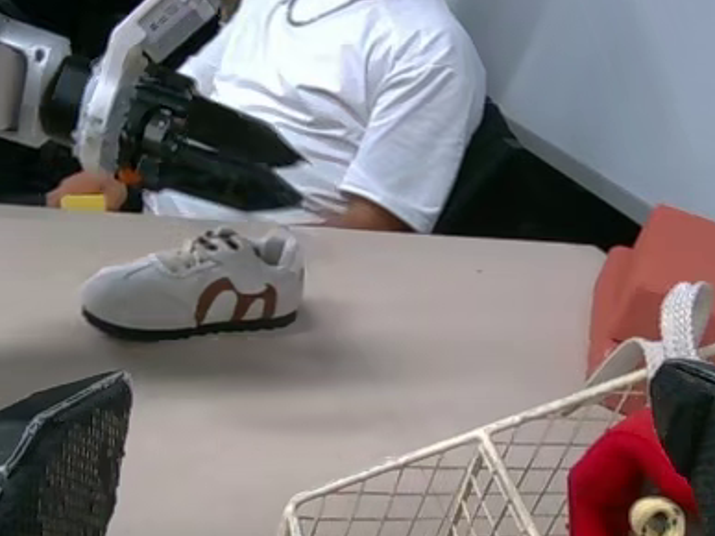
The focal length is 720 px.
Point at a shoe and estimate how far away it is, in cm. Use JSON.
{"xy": [228, 281], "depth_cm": 50.2}
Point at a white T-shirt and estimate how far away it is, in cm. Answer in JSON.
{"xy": [370, 87], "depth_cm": 91.9}
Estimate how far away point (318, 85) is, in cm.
92.1
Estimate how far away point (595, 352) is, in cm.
54.4
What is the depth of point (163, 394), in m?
0.441
